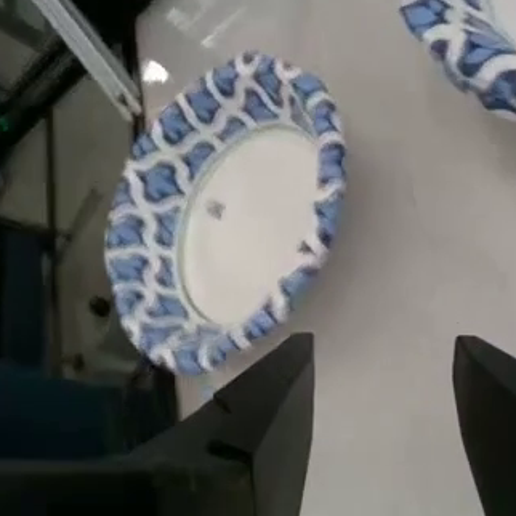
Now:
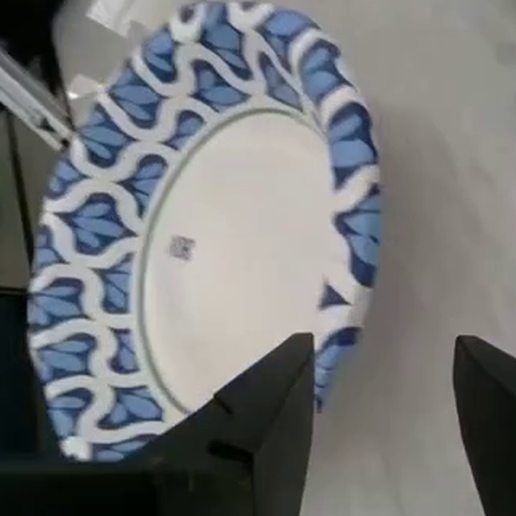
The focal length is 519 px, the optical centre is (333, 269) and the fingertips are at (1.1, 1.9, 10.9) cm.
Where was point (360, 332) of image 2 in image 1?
[319, 272]
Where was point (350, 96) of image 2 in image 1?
[336, 138]
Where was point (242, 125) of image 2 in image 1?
[271, 134]
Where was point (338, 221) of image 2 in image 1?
[315, 207]
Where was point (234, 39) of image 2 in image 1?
[275, 83]
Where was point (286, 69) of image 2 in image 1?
[303, 109]
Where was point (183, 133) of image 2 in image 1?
[229, 131]
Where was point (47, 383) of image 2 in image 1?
[114, 283]
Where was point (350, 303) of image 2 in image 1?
[315, 255]
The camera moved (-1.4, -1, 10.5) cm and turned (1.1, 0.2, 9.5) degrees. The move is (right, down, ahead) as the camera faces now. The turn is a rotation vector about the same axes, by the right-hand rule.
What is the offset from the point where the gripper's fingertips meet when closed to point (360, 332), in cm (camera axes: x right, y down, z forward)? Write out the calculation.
Same point in image 1: (319, 272)
Lens distortion: small
Corrected for the turn = (319, 272) rotated by (-1.1, -0.2, -9.5) degrees = (319, 284)
Parallax in y = 284 - 332 = -48 px
Pixels from centre = 284 - 269 = 15 px
Depth = (focal length × move down - pixels from centre × move ahead) / parallax = (519 × (-1) - 15 × 10.5) / (-48) = (-519 - 157.5) / (-48) = -676.5 / (-48) = 14.1 cm
Right of the camera = (x - centre x) × depth / focal length = (360 - 333) × 14.1 / 519 = 0.7 cm
Down from the camera = (y - centre y) × depth / focal length = (332 - 269) × 14.1 / 519 = 1.7 cm
Offset = (right, down, depth) - fingertips = (0.7, 1.7, 14.1) - (1.1, 1.9, 10.9) = (-0.4, -0.2, 3.2) cm
If I closed now, would that point be between the fingertips? no
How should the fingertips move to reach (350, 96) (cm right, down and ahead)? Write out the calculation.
Same point in image 1: (336, 138)
Lens distortion: small
Corrected for the turn = (336, 138) rotated by (-1.1, -0.2, -9.5) degrees = (313, 150)
Parallax in y = 150 - 96 = 54 px
Pixels from centre = 150 - 269 = -119 px
Depth = (focal length × move down - pixels from centre × move ahead) / parallax = (519 × (-1) - (-119) × 10.5) / 54 = (-519 - (-1249.5)) / 54 = 730.5 / 54 = 13.5 cm
Right of the camera = (x - centre x) × depth / focal length = (350 - 333) × 13.5 / 519 = 0.4 cm
Down from the camera = (y - centre y) × depth / focal length = (96 - 269) × 13.5 / 519 = -4.5 cm
Offset = (right, down, depth) - fingertips = (0.4, -4.5, 13.5) - (1.1, 1.9, 10.9) = (-0.7, -6.4, 2.6) cm
If I closed now, would that point be between the fingertips? no
